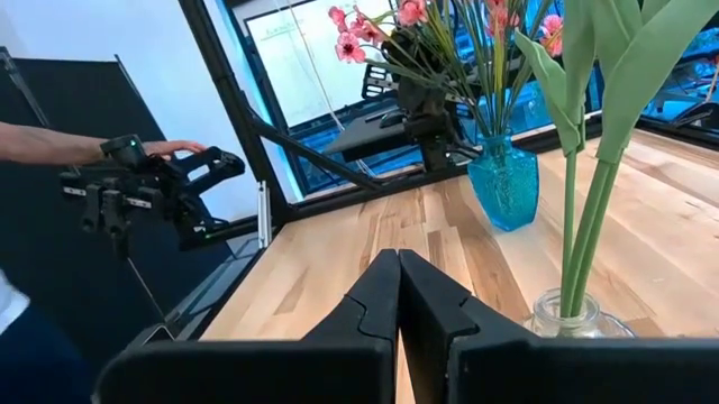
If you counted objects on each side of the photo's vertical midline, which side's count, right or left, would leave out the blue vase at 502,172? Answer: Left.
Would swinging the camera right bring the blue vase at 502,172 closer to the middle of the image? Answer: Yes.
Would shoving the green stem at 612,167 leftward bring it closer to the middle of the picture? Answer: Yes.
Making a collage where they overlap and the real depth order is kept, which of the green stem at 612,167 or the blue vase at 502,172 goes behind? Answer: The blue vase.
